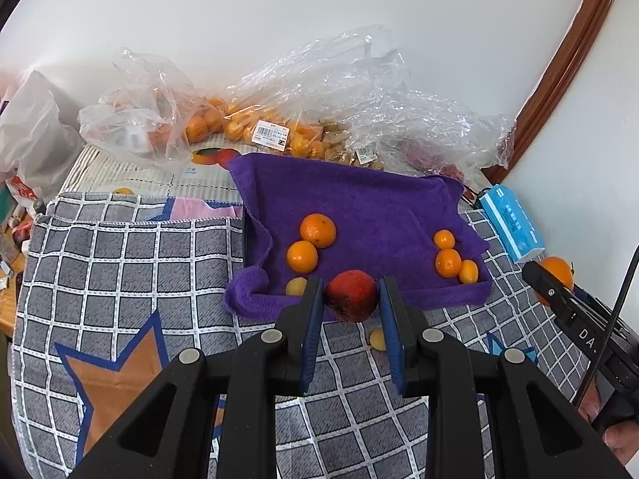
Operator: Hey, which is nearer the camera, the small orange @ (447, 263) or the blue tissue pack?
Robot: The small orange.
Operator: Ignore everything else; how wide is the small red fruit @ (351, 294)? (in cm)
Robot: 2.3 cm.
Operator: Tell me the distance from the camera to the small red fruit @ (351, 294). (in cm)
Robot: 11.5 cm.
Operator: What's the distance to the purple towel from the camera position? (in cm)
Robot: 40.1 cm.
